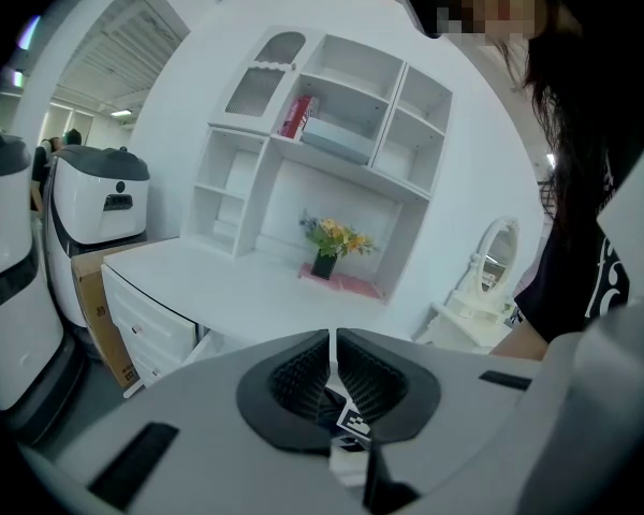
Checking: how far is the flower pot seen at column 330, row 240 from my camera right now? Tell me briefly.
Approximately 61.6 cm.

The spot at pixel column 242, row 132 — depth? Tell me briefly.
Looks like 50.4 cm.

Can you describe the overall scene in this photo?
A wide-angle view from a gripper shows a white desk with a hutch of mostly empty shelves above it. White and dark grey machines stand to the left, and a person with long dark hair is at the right near a small white vanity mirror. The room is bright, with white walls and ceiling lights.

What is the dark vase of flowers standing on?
A pink item on the white desk

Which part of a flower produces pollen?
The anther

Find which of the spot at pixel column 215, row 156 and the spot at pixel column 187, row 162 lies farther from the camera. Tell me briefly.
It would be the spot at pixel column 187, row 162.

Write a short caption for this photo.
Gripper facing a white desk with shelves

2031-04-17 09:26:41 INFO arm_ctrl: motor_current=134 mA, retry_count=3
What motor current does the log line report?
134 mA

